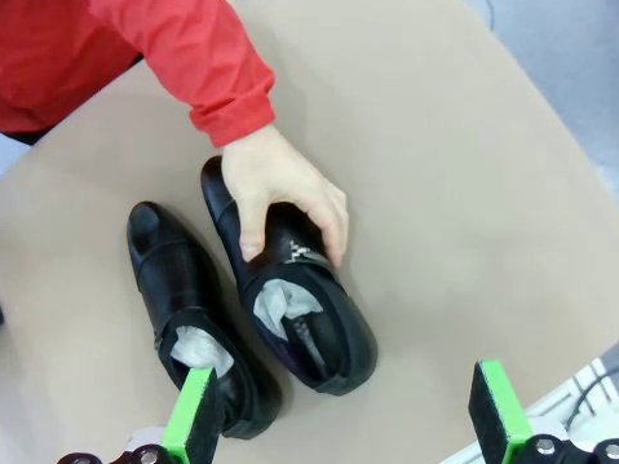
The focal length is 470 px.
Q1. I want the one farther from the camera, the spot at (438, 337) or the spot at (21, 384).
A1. spot at (21, 384)

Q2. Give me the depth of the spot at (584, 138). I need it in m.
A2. 1.321

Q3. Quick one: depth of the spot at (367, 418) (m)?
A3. 0.452

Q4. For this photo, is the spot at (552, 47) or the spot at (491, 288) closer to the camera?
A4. spot at (491, 288)

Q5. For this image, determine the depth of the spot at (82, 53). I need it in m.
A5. 0.568

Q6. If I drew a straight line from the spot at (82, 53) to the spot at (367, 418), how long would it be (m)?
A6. 0.586

